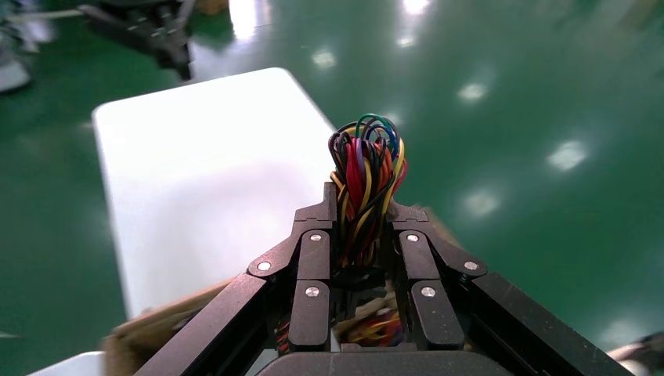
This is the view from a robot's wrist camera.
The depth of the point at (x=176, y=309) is 33.7 cm.
